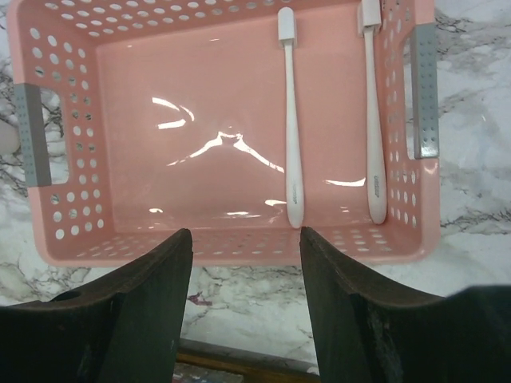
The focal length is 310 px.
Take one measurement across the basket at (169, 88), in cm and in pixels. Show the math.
True size ≈ 29.7 cm
Edge pixels: (20, 133), (437, 130)
Apparent size = sqrt((437 - 20)^2 + (133 - 130)^2) = 417 px
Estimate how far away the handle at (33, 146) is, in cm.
23.5
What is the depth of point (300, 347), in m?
0.302
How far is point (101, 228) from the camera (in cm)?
30.3
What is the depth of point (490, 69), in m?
0.251
